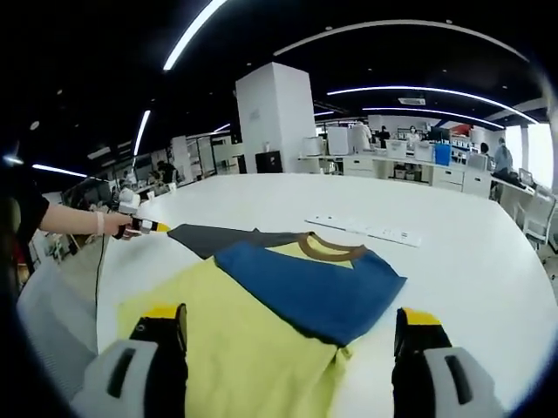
**Question:** Determine whether the garment @ [261, 331] is positioned at a distance of less than 0.3 m from the camera. True or false?
**Answer:** true

**Question:** i need the depth for the point at [381, 356]
[m] Digits only.
**Answer:** 0.14

**Question:** What's the range from the camera to the point at [262, 347] in m? Digits only.
**Answer:** 0.18

**Question:** Looking at this photo, is the point at [382, 83] or the point at [168, 154] farther from where the picture was taken?
**Answer:** point at [168, 154]

**Question:** Is the point at [143, 178] in excess of 2 m from the lens? True or false?
**Answer:** true

**Question:** What distance is the point at [271, 332] from the camera at in m? Digits only.
**Answer:** 0.20

**Question:** The point at [426, 114] is how far from the camera in m? Digits only.
**Answer:** 4.06

